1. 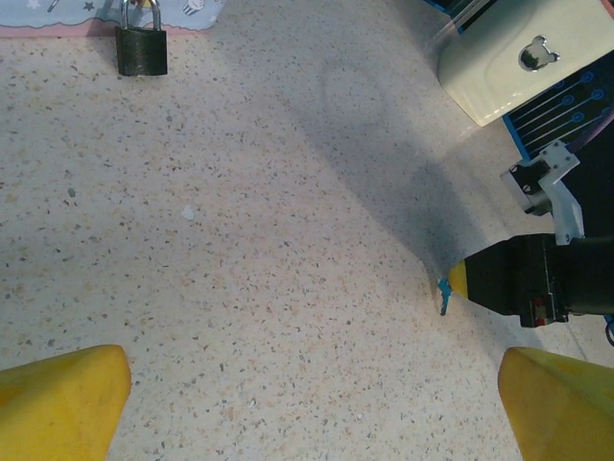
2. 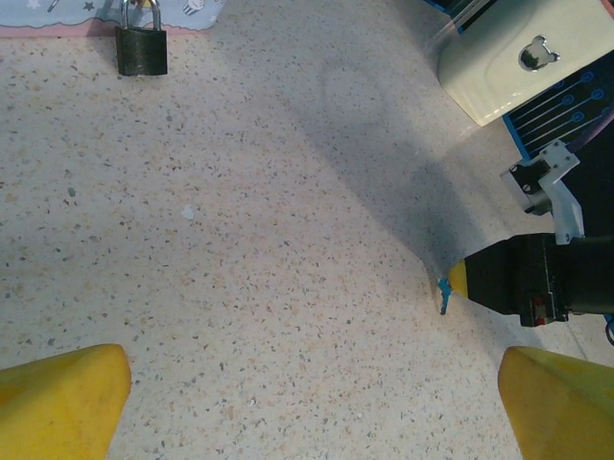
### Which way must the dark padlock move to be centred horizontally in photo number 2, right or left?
Right.

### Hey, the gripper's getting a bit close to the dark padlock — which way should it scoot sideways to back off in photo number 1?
Right.

